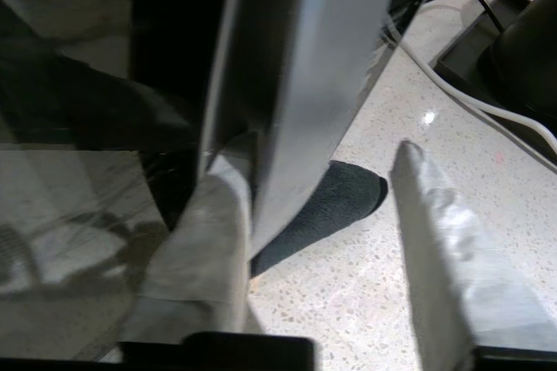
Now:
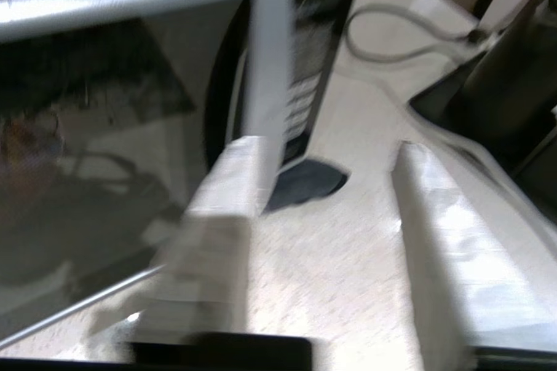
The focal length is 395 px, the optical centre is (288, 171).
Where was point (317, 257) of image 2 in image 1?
[371, 327]
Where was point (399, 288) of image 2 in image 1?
hidden
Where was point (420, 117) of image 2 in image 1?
[452, 82]
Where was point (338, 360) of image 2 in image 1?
out of view
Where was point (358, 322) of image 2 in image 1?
out of view
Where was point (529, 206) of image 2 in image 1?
out of view
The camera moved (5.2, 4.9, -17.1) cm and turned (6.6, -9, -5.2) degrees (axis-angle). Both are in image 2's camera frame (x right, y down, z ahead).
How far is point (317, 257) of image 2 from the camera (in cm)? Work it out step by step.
Same point in image 1: (371, 327)
Lens distortion: small
Corrected for the turn = (371, 327) rotated by (-6.6, 9, 5.2) degrees = (427, 402)
Parallax in y = 402 - 257 = 145 px
Pixels from centre = 402 - 171 = 231 px
Depth = (focal length · move down - pixels from centre · move ahead) / parallax = (395 · 4.9 - 231 · (-17.1)) / 145 = (1935.5 - (-3950.1)) / 145 = 5885.6 / 145 = 40.6 cm
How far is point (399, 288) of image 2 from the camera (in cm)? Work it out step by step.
Same point in image 1: hidden, so can't triangulate
Depth ≈ 39.4 cm
